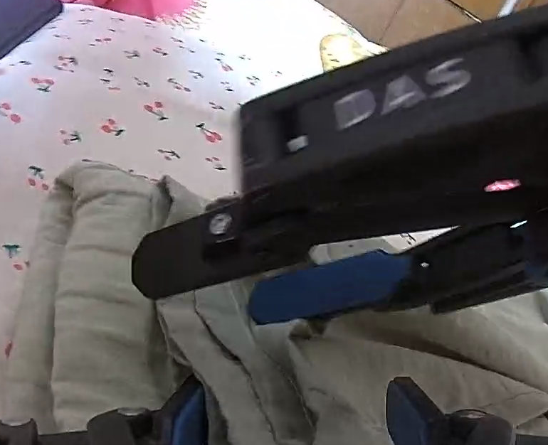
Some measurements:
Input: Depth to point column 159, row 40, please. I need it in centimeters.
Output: 43.5 centimeters.
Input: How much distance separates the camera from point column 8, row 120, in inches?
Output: About 8.8 inches from the camera.
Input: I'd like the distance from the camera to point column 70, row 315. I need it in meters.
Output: Maybe 0.153 meters.
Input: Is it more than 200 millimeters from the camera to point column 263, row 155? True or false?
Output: false
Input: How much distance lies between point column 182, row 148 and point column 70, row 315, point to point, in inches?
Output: Around 6.6 inches.
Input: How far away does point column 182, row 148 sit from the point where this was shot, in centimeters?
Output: I'd say 30.4 centimeters.
